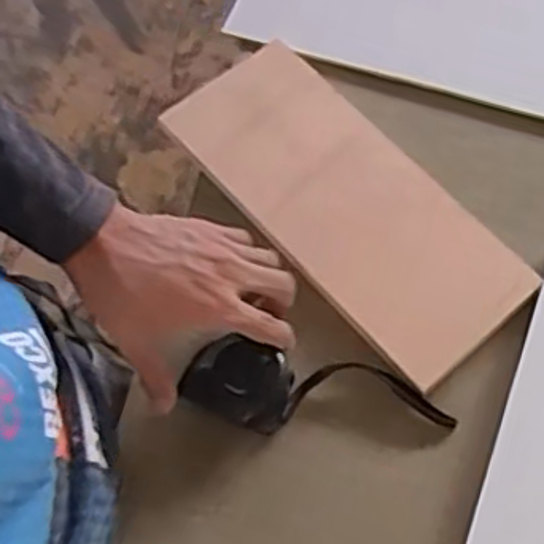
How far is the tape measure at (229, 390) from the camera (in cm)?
61.8
